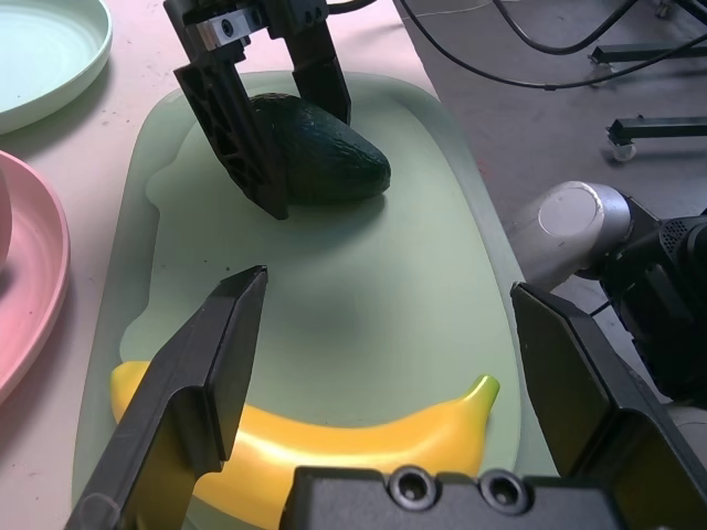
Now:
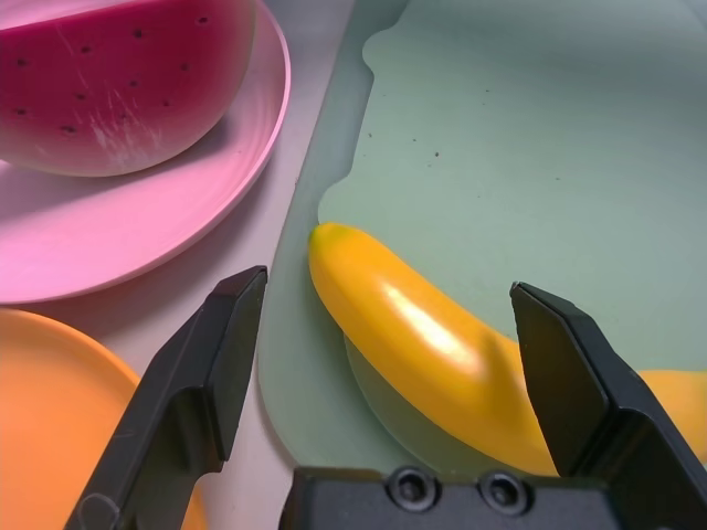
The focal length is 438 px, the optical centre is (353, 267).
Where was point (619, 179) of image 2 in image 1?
[380, 257]
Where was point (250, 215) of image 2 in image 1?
[48, 372]
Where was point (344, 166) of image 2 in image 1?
[141, 300]
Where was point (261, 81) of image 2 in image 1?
[42, 238]
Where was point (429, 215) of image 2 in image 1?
hidden
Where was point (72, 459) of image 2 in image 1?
out of view
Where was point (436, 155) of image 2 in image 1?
hidden
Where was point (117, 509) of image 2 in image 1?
on the gripper
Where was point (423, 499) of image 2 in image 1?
on the gripper
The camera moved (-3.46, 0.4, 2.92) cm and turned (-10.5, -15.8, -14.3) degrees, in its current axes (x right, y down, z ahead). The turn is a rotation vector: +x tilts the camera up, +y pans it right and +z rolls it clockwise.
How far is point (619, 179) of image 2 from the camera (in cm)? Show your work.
In image 1: (380, 257)
Lens distortion: small
With the camera's turn undone = (380, 257) rotated by (10.5, 15.8, 14.3) degrees = (520, 196)
Parallax in x = 520 - 619 = -99 px
Pixels from centre = 520 - 353 = 167 px
Depth = (focal length * move right - pixels from centre * move ahead) / parallax = (438 * (-3.46) - 167 * 2.92) / (-99) = (-1515.48 - 487.64) / (-99) = -2003.12 / (-99) = 20.2 cm
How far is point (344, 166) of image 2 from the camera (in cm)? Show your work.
In image 1: (141, 300)
Lens distortion: small
With the camera's turn undone = (141, 300) rotated by (10.5, 15.8, 14.3) degrees = (281, 185)
Parallax in x = 281 - 344 = -63 px
Pixels from centre = 281 - 353 = -72 px
Depth = (focal length * move right - pixels from centre * move ahead) / parallax = (438 * (-3.46) - (-72) * 2.92) / (-63) = (-1515.48 - (-210.24)) / (-63) = -1305.24 / (-63) = 20.7 cm
